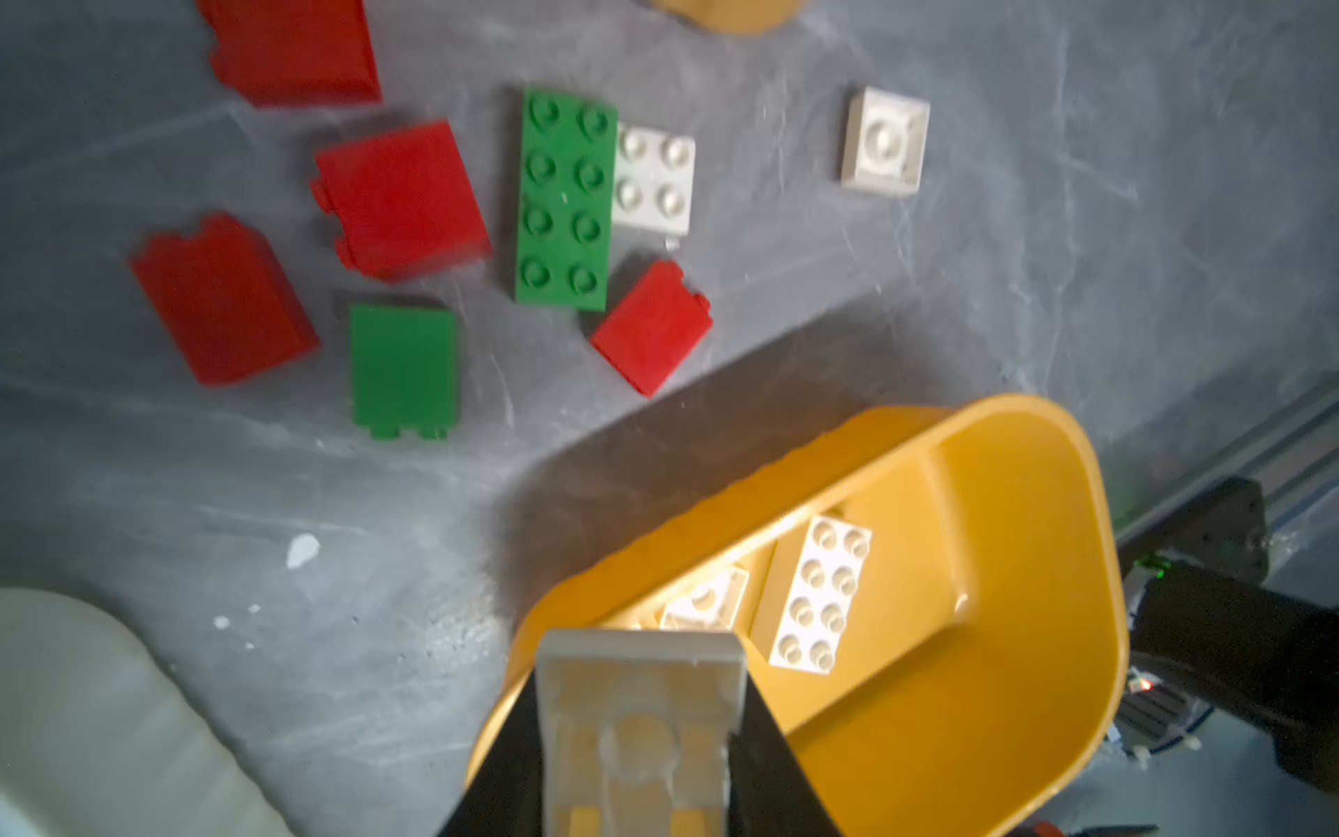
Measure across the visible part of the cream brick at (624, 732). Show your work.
Physical size ≈ 2.8 cm
Endpoints: (540, 732), (735, 732)
Size in pixels = 735 − 540 = 195 px
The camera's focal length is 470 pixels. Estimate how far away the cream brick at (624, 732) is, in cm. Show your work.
Depth = focal length × physical size / size in pixels = 470 × 2.8 / 195 = 6.7 cm
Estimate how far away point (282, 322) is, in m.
0.15
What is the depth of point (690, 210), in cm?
17.9
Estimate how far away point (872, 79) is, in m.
0.20
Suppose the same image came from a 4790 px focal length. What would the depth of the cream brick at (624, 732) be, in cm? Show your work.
Depth = focal length × physical size / size in pixels = 4790 × 2.8 / 195 = 68.8 cm
